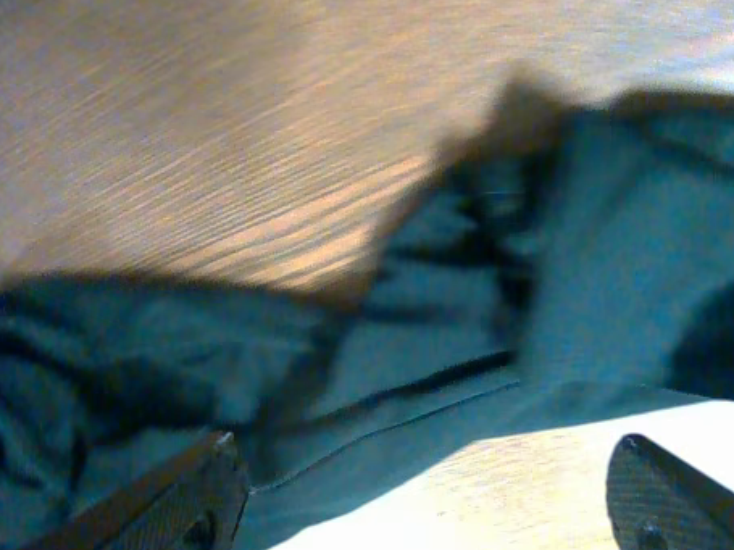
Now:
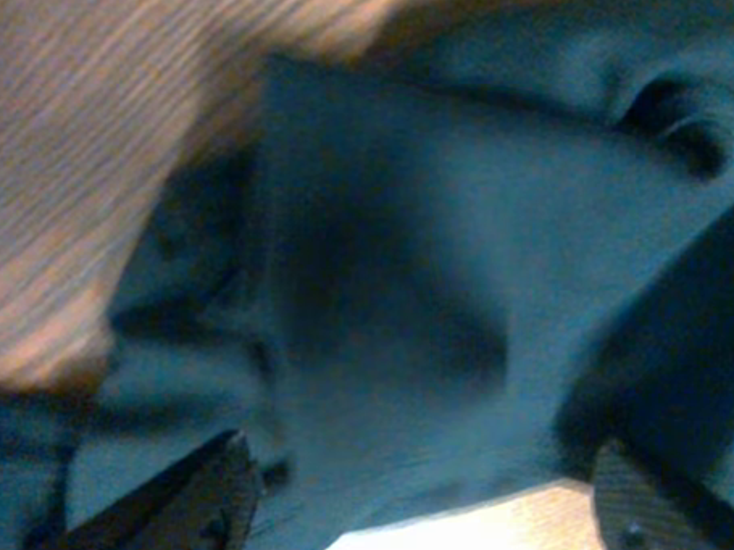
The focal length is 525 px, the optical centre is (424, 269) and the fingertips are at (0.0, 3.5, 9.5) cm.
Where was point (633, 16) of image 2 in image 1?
out of view
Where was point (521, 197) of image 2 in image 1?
[689, 209]
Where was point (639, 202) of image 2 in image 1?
out of view
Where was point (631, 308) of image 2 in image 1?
[728, 288]
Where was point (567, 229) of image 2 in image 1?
[707, 232]
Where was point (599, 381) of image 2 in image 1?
[703, 329]
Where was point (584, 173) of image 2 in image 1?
[729, 199]
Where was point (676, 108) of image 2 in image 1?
out of view
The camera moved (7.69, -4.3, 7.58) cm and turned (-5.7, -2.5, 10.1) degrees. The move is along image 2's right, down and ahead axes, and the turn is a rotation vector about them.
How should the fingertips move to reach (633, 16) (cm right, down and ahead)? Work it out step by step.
Match in image 1: out of view, so can't triangulate
Depth ≈ 9.9 cm
Right of the camera = (x − centre x) × depth / focal length = (633 − 424) × 9.9 / 525 = 3.9 cm
Down from the camera = (y − centre y) × depth / focal length = (16 − 269) × 9.9 / 525 = -4.8 cm
Offset = (right, down, depth) − fingertips = (3.9, -4.8, 9.9) − (0.0, 3.5, 9.5) = (3.9, -8.3, 0.4) cm
Between the fingers? no
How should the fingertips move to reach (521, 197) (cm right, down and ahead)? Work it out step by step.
Match in image 1: (689, 209)
Lens distortion: small
With the camera's turn undone = (689, 209) rotated by (5.7, 2.5, -10.1) degrees = (704, 103)
Parallax in x = 704 − 521 = 183 px
Pixels from centre = 704 − 424 = 280 px
Depth = (focal length × move right − pixels from centre × move ahead) / parallax = (525 × 7.69 − 280 × 7.58) / 183 = (4037.25 − 2122.4) / 183 = 1914.85 / 183 = 10.5 cm
Right of the camera = (x − centre x) × depth / focal length = (521 − 424) × 10.5 / 525 = 1.9 cm
Down from the camera = (y − centre y) × depth / focal length = (197 − 269) × 10.5 / 525 = -1.4 cm
Offset = (right, down, depth) − fingertips = (1.9, -1.4, 10.5) − (0.0, 3.5, 9.5) = (1.9, -4.9, 1.0) cm
Between the fingers? no
